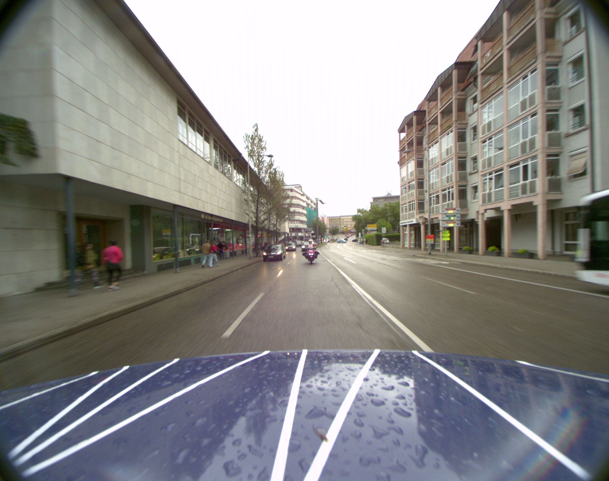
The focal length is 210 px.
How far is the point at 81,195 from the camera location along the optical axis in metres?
7.88

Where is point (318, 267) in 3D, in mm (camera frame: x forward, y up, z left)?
(14167, -1608, -836)

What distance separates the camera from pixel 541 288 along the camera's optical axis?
7.42 metres

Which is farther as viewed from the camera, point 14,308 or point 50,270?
point 50,270

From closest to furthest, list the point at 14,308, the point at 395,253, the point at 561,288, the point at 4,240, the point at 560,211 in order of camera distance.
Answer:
the point at 14,308
the point at 4,240
the point at 561,288
the point at 560,211
the point at 395,253

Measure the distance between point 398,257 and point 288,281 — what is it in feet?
52.5

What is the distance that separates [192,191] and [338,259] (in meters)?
12.7

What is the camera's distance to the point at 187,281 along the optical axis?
9344 mm

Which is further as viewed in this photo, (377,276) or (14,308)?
(377,276)

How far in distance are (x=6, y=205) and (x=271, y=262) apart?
1327cm

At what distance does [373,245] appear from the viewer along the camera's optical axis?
2011 inches

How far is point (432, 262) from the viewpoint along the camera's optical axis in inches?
653

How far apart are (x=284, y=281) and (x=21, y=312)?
716cm

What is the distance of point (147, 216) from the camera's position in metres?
11.3

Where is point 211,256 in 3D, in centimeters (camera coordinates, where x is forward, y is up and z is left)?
(1362, -86, 601)

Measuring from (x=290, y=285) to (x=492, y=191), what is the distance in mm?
20013

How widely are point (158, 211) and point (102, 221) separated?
311 centimetres

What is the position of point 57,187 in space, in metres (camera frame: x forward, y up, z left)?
(6.77, 1.74, 7.86)

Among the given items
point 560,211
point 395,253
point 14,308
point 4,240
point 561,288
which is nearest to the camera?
point 14,308

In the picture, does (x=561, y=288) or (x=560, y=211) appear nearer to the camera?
(x=561, y=288)

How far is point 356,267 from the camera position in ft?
44.4

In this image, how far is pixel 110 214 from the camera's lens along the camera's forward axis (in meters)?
10.0

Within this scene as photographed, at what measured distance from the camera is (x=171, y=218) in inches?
534
